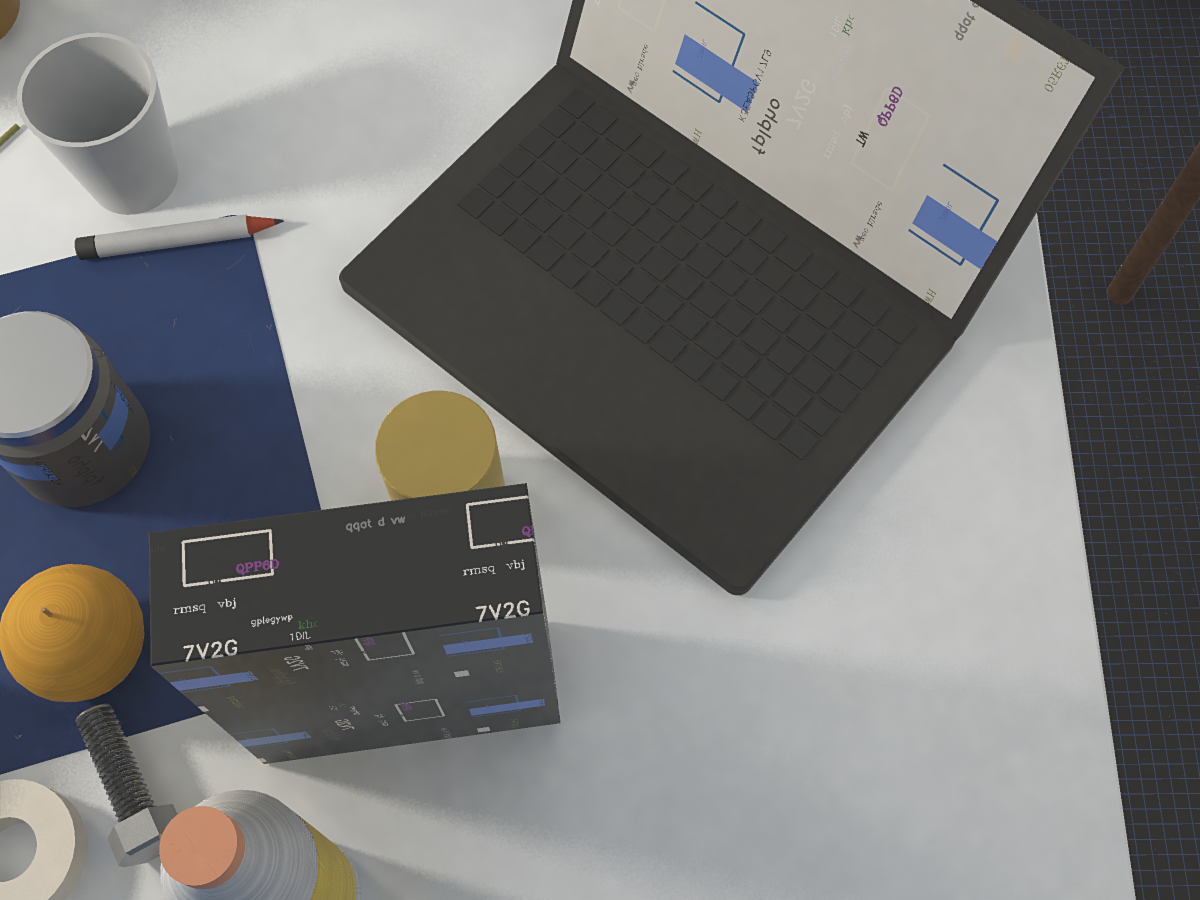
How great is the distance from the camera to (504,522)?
1.977 ft

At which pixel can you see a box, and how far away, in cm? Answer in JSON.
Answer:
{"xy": [358, 623], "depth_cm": 58.6}

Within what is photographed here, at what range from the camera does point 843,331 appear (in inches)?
33.55

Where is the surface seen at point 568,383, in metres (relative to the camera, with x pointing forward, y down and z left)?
(0.842, -0.038, 0.018)

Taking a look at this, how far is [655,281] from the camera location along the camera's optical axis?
2.846 feet

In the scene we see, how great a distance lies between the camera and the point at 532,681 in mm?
686

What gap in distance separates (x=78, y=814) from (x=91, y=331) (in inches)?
11.25

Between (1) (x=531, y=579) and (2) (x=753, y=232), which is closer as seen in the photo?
(1) (x=531, y=579)

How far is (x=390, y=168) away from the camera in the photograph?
36.01 inches

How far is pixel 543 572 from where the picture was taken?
0.810 metres

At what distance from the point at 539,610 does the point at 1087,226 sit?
119.2 cm

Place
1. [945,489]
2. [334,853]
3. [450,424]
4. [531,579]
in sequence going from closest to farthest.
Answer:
1. [531,579]
2. [334,853]
3. [450,424]
4. [945,489]

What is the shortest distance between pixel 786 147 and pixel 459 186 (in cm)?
20.0

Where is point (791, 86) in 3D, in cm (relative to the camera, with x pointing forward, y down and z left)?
(83.1, -20.7, -10.9)

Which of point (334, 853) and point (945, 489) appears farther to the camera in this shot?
point (945, 489)

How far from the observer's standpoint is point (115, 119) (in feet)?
2.962

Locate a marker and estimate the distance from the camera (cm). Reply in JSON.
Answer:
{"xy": [171, 236], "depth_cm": 88.1}

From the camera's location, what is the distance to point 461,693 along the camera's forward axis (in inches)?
27.10

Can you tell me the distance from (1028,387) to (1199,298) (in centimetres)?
81.8
